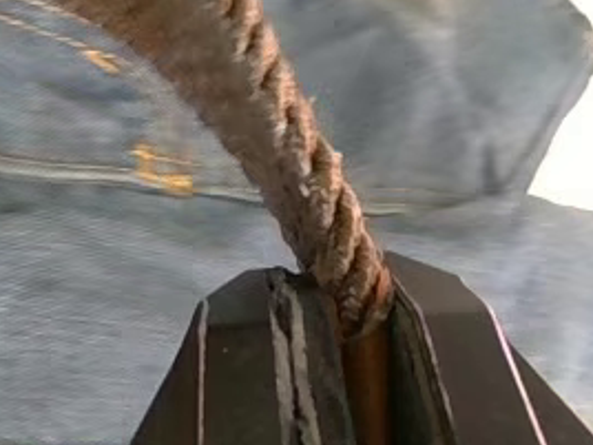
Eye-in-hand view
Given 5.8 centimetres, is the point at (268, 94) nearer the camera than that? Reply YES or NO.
NO
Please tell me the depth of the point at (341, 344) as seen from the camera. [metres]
Looks like 0.079 metres.
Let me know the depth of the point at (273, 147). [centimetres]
Roughly 8.4 centimetres.
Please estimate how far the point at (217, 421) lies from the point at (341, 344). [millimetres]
I get 17 millimetres.
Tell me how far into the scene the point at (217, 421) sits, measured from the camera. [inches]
The camera is 2.6 inches from the point at (217, 421).
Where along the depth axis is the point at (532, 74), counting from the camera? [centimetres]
Approximately 39.9 centimetres.
